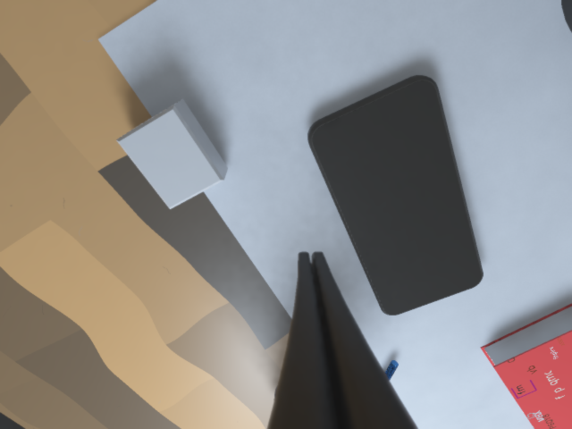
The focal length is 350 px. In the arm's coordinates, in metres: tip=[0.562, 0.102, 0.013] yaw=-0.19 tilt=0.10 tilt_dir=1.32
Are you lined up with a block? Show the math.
Block: pixel (174, 155)
Spot straight below the gripper: (291, 160)
Gap right in the image ≈ -0.058 m
Gap up in the image ≈ 0.010 m
Image right, in the arm's axes = (cos(yaw), sin(yaw)) = (cos(-0.19), sin(-0.19)) = (0.982, -0.189)
Image up, in the arm's axes = (-sin(yaw), cos(yaw)) = (0.189, 0.982)
Move = gap right × image right + gap up × image up = -0.058 × (0.982, -0.189) + 0.010 × (0.189, 0.982) = (-0.055, 0.021) m
Goal = tip + move = (0.562, 0.102) + (-0.055, 0.021) = (0.507, 0.123) m
Length of the move = √((-0.055)² + 0.021²) = 0.059 m
Lined up (within 0.02 m)? 0.059 ≥ 0.02, so no
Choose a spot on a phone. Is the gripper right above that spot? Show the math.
Phone: pixel (399, 194)
Spot straight below the gripper: (291, 160)
Gap right in the image ≈ 0.062 m
Gap up in the image ≈ -0.019 m
Image right, in the arm's axes = (cos(yaw), sin(yaw)) = (cos(-0.19), sin(-0.19)) = (0.982, -0.189)
Image up, in the arm's axes = (-sin(yaw), cos(yaw)) = (0.189, 0.982)
Move = gap right × image right + gap up × image up = 0.062 × (0.982, -0.189) + (-0.019) × (0.189, 0.982) = (0.057, -0.030) m
Goal = tip + move = (0.562, 0.102) + (0.057, -0.030) = (0.619, 0.072) m
Length of the move = √(0.057² + (-0.030)²) = 0.064 m
Lined up (within 0.02 m)? 0.064 ≥ 0.02, so no
